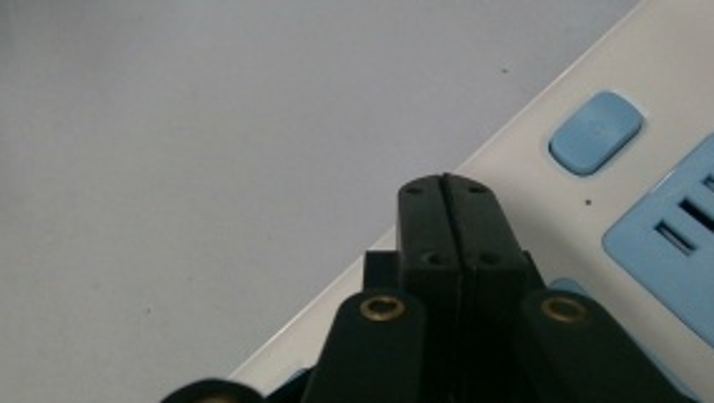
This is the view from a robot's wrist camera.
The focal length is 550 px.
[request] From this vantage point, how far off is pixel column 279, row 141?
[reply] 0.170 metres
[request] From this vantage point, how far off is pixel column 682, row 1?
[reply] 0.111 metres
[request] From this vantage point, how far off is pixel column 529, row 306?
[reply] 0.069 metres
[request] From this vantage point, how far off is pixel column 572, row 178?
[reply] 0.106 metres
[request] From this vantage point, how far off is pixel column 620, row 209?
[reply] 0.101 metres
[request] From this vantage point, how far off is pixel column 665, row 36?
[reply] 0.109 metres
